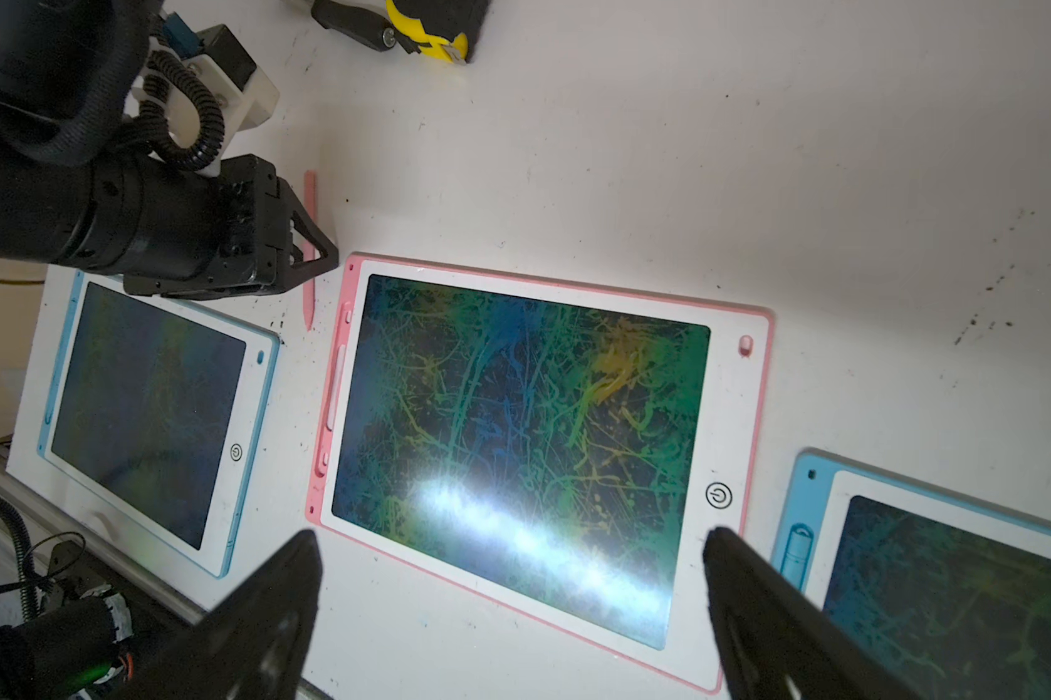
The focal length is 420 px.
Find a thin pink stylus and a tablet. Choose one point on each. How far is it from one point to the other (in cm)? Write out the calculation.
Thin pink stylus: at (311, 176), depth ≈ 33.6 cm
Tablet: at (537, 432), depth ≈ 26.0 cm
Difference in the image plane ≈ 24.4 cm
Depth difference = 33.6 - 26.0 = 7.6 cm
Distance = √(difference in the image plane² + depth difference²) = √(24.4² + 7.6²) = 25.6 cm
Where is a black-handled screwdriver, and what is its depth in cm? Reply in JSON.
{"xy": [353, 20], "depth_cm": 31.1}
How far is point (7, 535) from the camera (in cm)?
41.8
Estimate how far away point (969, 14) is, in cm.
20.7
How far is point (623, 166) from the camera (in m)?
0.258
